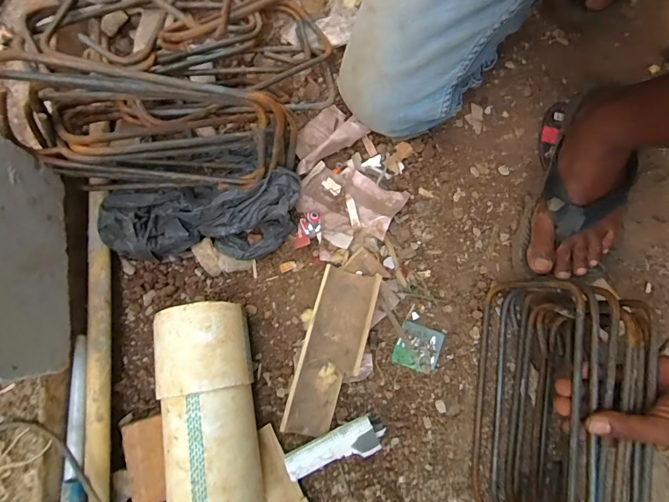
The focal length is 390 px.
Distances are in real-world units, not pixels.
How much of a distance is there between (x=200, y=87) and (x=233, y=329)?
0.232 m

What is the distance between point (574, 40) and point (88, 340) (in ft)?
2.353

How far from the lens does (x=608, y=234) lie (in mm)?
461

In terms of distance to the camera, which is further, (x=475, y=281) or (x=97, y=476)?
(x=475, y=281)

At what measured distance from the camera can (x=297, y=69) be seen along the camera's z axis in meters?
0.469

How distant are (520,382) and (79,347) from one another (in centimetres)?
49.4

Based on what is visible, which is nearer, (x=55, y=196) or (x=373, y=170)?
(x=55, y=196)

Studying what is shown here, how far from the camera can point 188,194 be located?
462 millimetres

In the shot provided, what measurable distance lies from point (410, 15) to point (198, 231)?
315 millimetres

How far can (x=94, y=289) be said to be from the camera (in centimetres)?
42.9

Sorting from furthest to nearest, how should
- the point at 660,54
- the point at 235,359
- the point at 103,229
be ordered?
the point at 660,54 → the point at 103,229 → the point at 235,359

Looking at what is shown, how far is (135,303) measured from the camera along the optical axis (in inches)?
18.54

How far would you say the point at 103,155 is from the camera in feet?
1.210

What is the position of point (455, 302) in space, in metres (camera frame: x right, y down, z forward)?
(0.146, 0.062, 0.471)

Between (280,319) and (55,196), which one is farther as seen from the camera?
(280,319)

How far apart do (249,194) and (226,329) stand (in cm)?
14.8

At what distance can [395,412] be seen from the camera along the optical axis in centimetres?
44.9

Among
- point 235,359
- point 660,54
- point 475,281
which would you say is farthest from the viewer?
point 660,54

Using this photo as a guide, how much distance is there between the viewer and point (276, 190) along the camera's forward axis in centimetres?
43.5

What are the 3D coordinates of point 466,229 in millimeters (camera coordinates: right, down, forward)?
(165, -27, 488)

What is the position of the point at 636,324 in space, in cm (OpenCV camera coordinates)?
(28.4, 6.9, 36.8)

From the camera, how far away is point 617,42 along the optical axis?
540 mm

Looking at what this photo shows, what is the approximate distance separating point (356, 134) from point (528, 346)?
33.1 cm
